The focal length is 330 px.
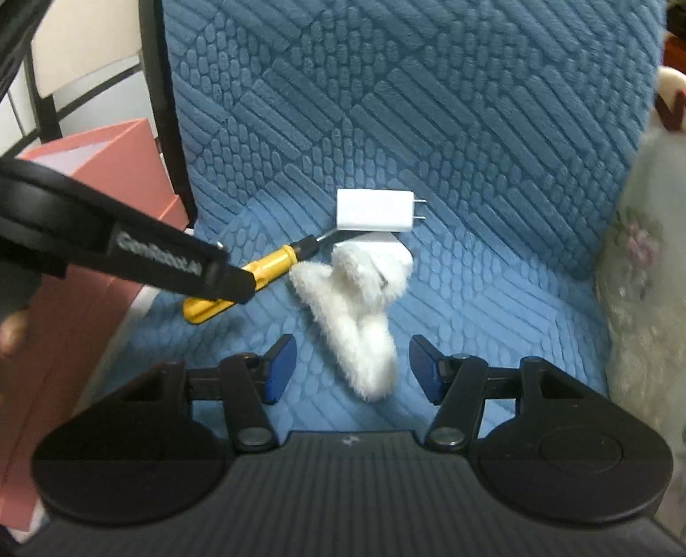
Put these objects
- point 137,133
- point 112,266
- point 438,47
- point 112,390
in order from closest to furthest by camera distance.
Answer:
point 112,266
point 438,47
point 112,390
point 137,133

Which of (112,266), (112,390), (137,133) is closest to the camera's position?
(112,266)

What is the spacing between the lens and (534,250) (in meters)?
0.236

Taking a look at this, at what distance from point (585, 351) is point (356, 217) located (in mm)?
194

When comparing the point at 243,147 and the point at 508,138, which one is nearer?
the point at 508,138

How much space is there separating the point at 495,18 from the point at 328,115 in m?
0.135

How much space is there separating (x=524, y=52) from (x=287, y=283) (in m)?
0.233

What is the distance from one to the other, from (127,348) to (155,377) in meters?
0.176

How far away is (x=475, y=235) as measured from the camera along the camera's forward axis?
0.808 feet

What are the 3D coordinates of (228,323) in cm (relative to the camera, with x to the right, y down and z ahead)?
(-8.1, 3.2, 22.3)

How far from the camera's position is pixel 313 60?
0.611 feet

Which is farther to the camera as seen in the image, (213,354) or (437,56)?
(213,354)

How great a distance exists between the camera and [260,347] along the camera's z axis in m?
0.208

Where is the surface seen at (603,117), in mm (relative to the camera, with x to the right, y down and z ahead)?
(172, -105, 146)

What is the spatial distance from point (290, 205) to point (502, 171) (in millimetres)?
170

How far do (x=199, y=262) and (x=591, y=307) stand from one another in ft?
0.887

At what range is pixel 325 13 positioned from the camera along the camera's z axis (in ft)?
0.521

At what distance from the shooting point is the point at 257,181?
10.11 inches

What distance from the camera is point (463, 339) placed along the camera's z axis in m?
0.205

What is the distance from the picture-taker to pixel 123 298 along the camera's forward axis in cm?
22.4

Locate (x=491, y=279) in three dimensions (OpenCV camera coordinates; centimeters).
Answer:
(11.5, 0.1, 23.7)

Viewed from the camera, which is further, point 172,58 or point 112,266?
point 172,58

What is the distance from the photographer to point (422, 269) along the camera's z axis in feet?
0.804
